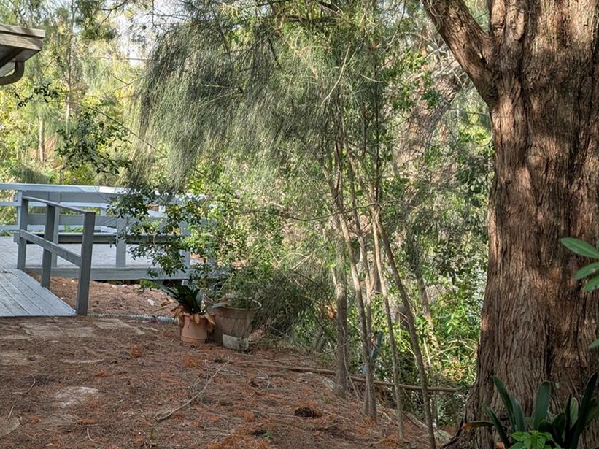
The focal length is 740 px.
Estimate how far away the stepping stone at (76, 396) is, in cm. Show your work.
Endpoints: (54, 404), (97, 389)
Real span ≈ 25.3 cm
Span in pixels = √((97 − 54)² + (404 − 389)²) = 46 px
Distance from the camera = focal length × real span ÷ span in pixels = 740 × 25.3 ÷ 46 = 407.0 cm
